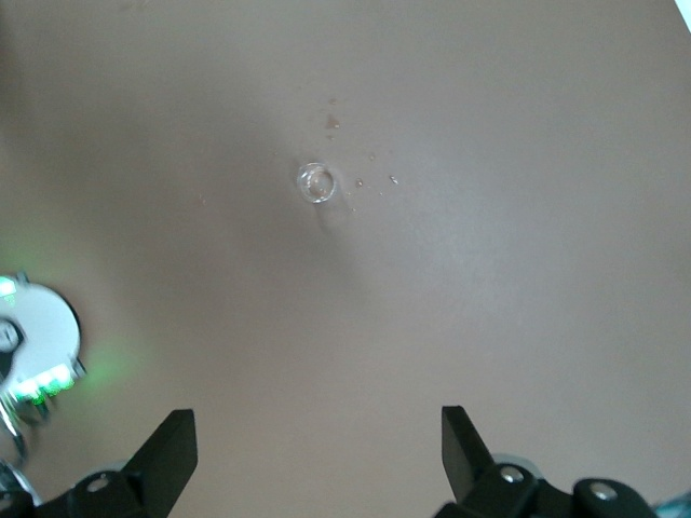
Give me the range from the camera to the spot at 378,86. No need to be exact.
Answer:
0.58 metres
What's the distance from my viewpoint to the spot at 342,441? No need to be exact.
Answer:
0.66 metres
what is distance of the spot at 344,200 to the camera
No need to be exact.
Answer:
0.60 metres
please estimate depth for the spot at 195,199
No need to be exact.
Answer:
0.62 metres
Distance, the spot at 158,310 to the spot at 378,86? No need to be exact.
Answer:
0.47 metres
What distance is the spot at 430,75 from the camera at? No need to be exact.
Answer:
0.57 metres
